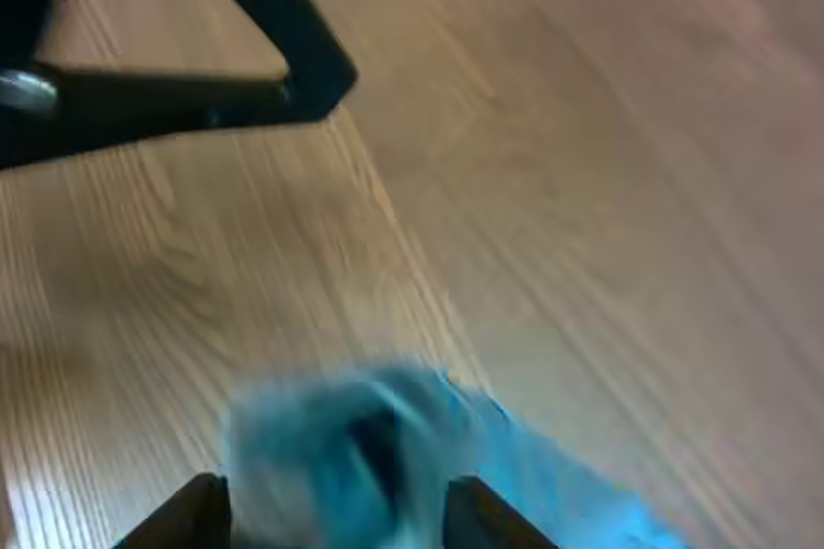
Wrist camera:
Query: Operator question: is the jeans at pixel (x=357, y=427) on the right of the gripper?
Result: Yep
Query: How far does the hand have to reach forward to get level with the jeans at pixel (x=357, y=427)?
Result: 249 mm
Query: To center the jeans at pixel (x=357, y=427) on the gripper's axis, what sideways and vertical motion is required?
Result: 15 mm to the right, then 170 mm down
